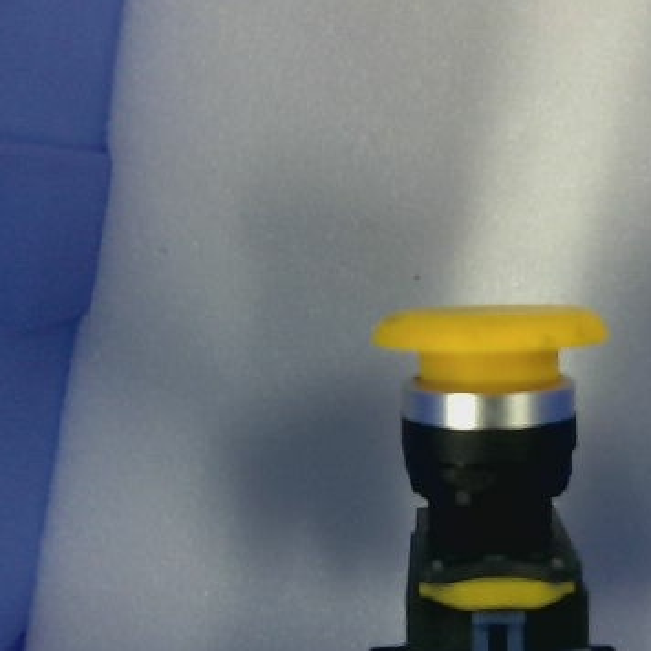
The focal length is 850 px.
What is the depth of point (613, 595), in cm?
19.6
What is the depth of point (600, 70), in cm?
17.1
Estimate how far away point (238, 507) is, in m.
0.188
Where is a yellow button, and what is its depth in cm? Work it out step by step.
Location: (490, 350)
Edges: (490, 308), (492, 392)
Apparent size = sqrt((492 - 490)^2 + (392 - 308)^2) = 84 px
Real size ≈ 1.3 cm
Distance from the camera = focal length * real size / apparent size = 850 * 1.3 / 84 = 13.2 cm
